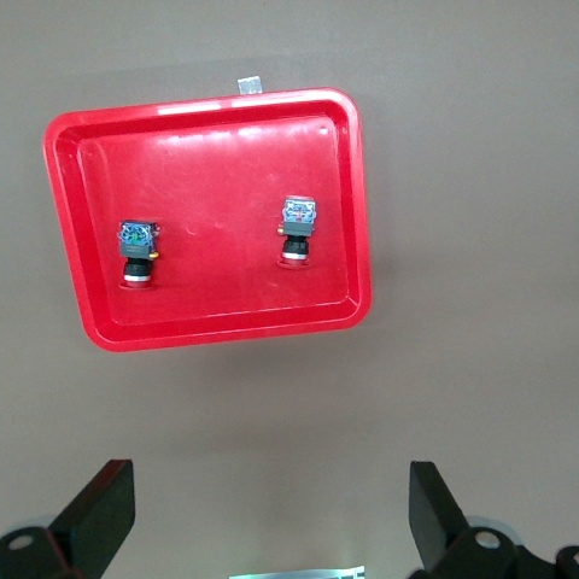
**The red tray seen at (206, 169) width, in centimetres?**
The red tray seen at (206, 169): about 32.7 cm.

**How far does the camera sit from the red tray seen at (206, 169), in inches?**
About 20.4 in.

